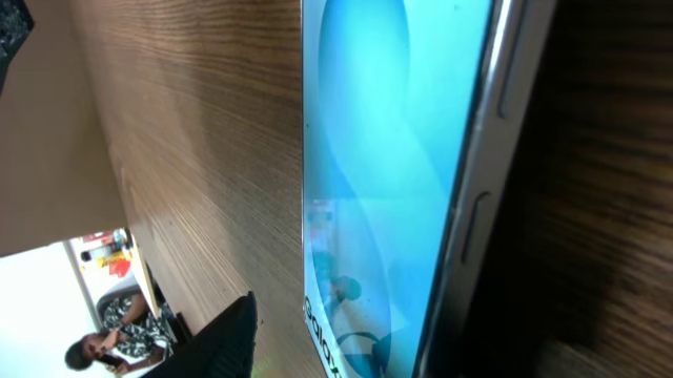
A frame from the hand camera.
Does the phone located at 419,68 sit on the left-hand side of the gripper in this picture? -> no
